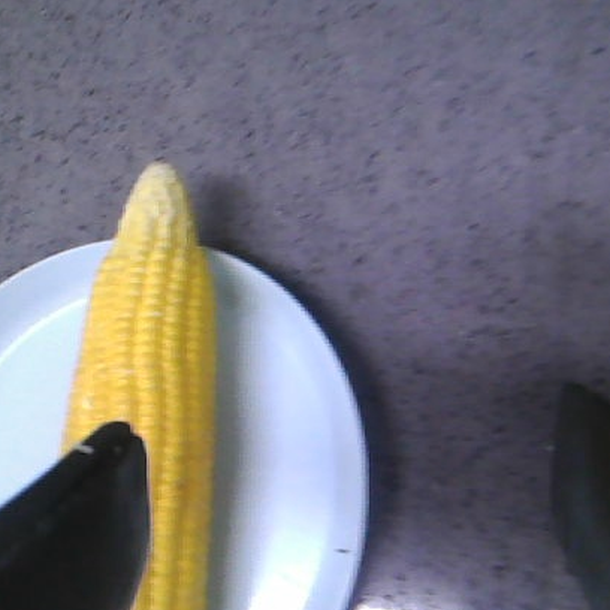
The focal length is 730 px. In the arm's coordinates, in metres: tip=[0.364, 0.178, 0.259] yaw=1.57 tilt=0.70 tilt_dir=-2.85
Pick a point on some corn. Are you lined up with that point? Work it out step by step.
Corn: pixel (147, 356)
Going straight down, the gripper lands at: (459, 486)
Offset right in the picture ≈ -0.086 m
Offset up in the picture ≈ 0.040 m
Picture right, in the arm's axes = (cos(yaw), sin(yaw)) = (cos(1.57), sin(1.57)) = (0.001, 1.000)
Picture up, in the arm's axes = (-sin(yaw), cos(yaw)) = (-1.000, 0.001)
Move = offset right × picture right + offset up × picture up = -0.086 × (0.001, 1.000) + 0.040 × (-1.000, 0.001) = (-0.040, -0.086) m
New position = tip + move = (0.364, 0.178) + (-0.040, -0.086) = (0.324, 0.092) m
Distance to move = √((-0.040)² + (-0.086)²) = 0.095 m
Lined up (within 0.02 m)? 0.095 ≥ 0.02, so no
